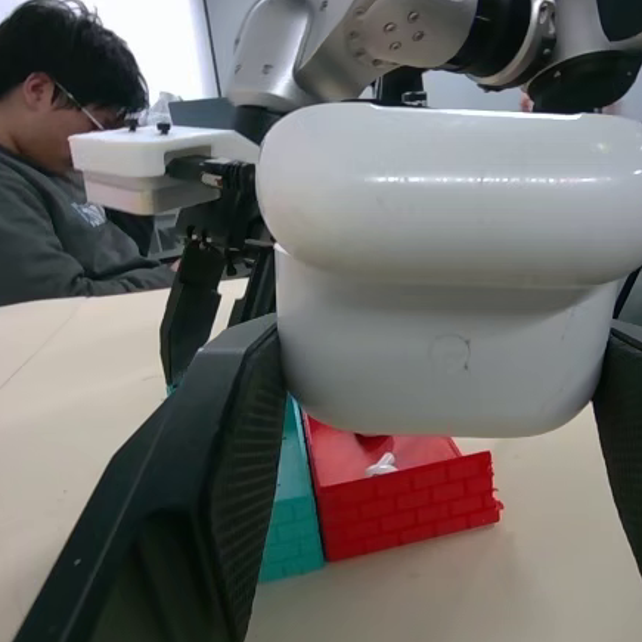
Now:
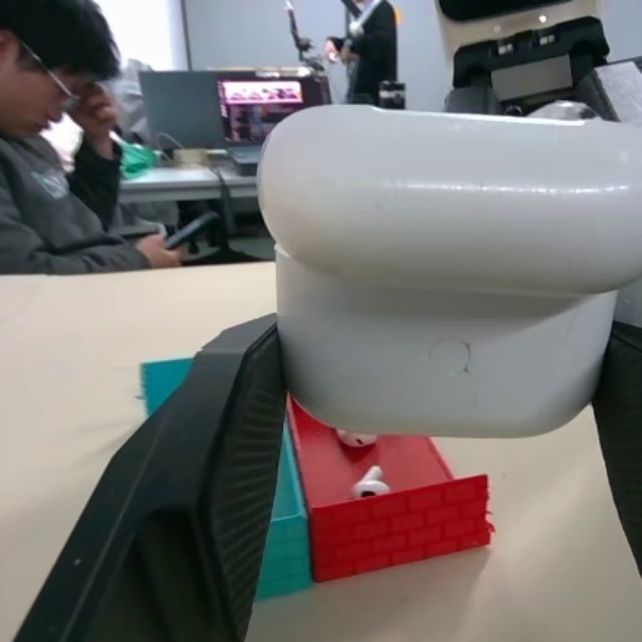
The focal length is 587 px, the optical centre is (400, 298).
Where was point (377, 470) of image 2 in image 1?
[390, 455]
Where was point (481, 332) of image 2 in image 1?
moved
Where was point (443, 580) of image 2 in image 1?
[452, 557]
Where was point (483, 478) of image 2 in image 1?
[486, 455]
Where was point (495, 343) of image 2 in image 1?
moved
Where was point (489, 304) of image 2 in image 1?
moved
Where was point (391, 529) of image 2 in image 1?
[398, 507]
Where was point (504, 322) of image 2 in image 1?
moved
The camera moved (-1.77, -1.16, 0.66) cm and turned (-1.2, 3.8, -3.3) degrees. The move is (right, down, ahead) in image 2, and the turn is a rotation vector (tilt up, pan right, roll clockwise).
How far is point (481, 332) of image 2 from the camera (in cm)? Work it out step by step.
Same point in image 1: it moved, so can't triangulate
Estimated depth ≈ 8.4 cm
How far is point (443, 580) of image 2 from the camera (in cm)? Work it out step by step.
Same point in image 1: (452, 557)
Lens distortion: small
With the camera's turn undone = (452, 557) rotated by (1.2, -3.8, 3.3) degrees = (398, 543)
Disparity in x = 398 − 443 = -45 px
Pixels from centre = 398 − 400 = -2 px
Depth = (focal length × move right − pixels from centre × move ahead) / disparity = (587 × (-1.77) − (-2) × 0.66) / (-45) = (-1038.99 − (-1.32)) / (-45) = -1037.67 / (-45) = 23.1 cm
